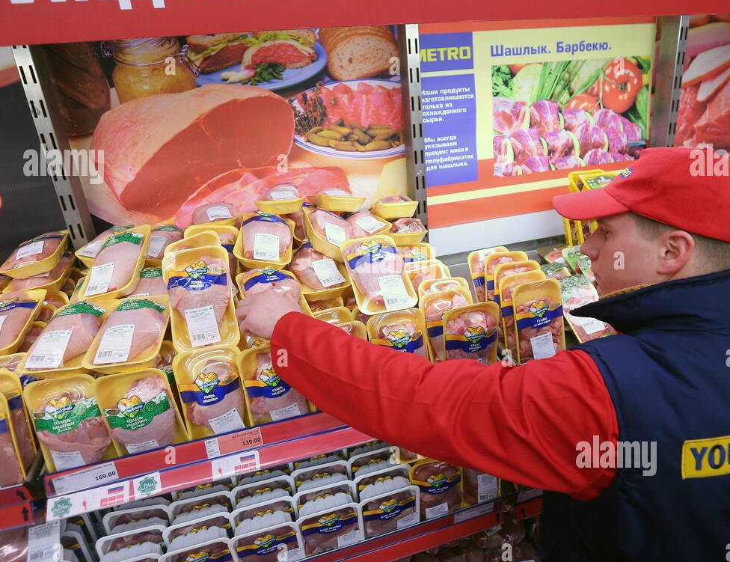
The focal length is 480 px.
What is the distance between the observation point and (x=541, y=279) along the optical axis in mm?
1638

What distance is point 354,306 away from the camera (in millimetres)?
1682

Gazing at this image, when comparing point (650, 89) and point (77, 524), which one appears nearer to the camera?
point (77, 524)

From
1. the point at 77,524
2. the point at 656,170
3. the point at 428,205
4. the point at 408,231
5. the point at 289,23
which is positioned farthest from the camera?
the point at 428,205

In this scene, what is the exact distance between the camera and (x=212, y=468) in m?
1.26

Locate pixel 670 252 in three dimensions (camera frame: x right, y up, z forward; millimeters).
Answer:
(691, 64, 1039)

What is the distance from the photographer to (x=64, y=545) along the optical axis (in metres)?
1.43

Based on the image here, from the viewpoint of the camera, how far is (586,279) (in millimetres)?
1935

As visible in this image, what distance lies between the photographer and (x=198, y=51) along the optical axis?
5.93ft

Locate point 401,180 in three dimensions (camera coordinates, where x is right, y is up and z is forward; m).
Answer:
(0.17, 0.45, 2.16)

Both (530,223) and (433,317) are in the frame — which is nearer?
(433,317)

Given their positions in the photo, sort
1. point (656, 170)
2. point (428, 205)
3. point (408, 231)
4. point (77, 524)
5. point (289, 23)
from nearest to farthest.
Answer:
point (289, 23) → point (656, 170) → point (77, 524) → point (408, 231) → point (428, 205)

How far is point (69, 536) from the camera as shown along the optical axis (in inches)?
56.2

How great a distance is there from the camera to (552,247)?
2.48 meters

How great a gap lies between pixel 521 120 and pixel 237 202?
54.3 inches

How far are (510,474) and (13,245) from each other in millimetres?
1921

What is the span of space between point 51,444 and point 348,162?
1.44 metres

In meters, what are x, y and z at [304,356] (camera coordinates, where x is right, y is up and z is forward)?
(-0.13, -0.17, 1.08)

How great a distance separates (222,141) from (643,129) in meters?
2.08

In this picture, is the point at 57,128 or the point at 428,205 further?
the point at 428,205

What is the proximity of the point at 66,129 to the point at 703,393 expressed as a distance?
2.05 metres

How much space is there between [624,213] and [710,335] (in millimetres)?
325

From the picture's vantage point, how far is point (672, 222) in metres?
1.01
